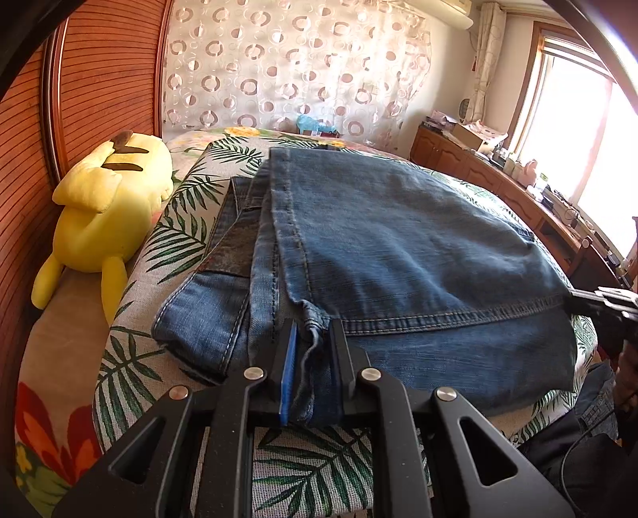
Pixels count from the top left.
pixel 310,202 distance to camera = 17.4 cm
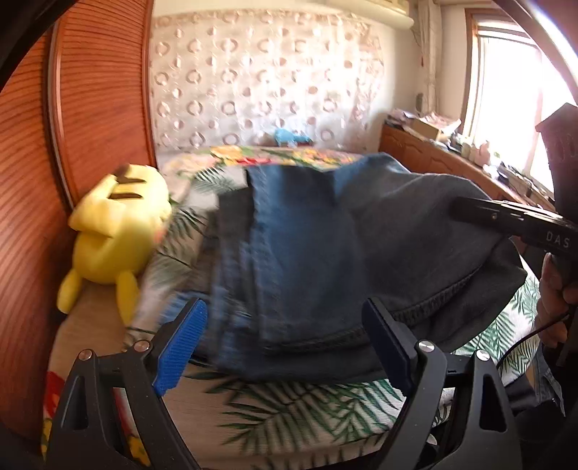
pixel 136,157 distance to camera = 85.7 cm
